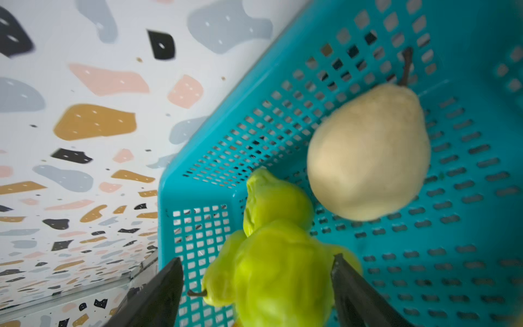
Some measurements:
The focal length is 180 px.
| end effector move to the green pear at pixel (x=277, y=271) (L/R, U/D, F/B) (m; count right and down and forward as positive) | [0.013, 0.027, 0.016] |
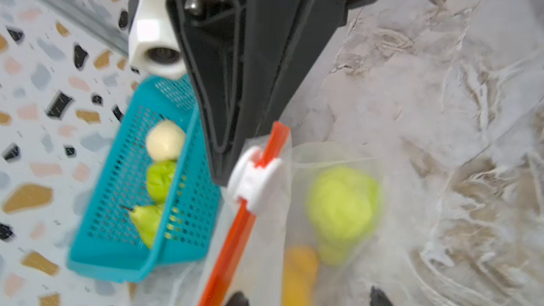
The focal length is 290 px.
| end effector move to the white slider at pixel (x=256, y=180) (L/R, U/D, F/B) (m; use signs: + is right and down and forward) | [-0.019, -0.030, 0.023] |
